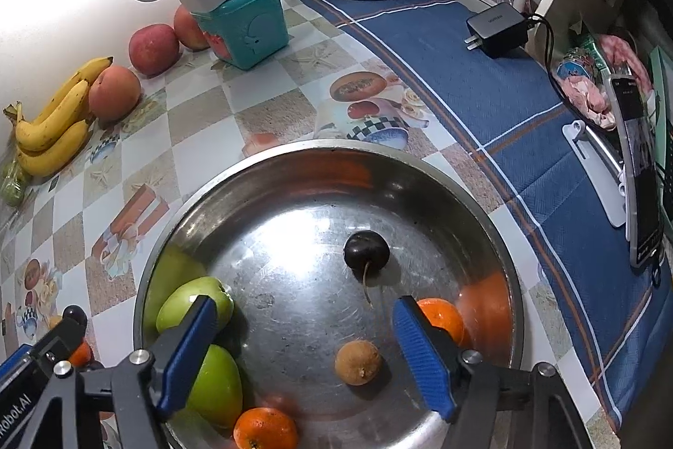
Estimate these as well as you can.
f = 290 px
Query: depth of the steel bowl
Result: 16.9 cm
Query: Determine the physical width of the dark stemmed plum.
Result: 2.6 cm
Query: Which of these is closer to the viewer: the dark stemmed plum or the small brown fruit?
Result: the small brown fruit
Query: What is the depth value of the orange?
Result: 12.5 cm
